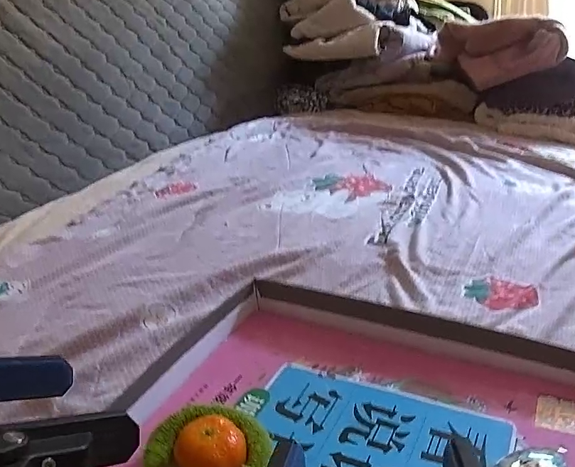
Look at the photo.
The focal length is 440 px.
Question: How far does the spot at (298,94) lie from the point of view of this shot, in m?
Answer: about 1.322 m

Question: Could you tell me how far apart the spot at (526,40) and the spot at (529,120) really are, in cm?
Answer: about 23.0 cm

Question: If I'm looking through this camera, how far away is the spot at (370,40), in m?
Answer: about 1.145 m

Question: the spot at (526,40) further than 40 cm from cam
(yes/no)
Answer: yes

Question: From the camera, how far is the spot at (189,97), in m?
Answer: about 1.067 m

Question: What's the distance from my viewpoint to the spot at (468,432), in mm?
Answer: about 227 mm

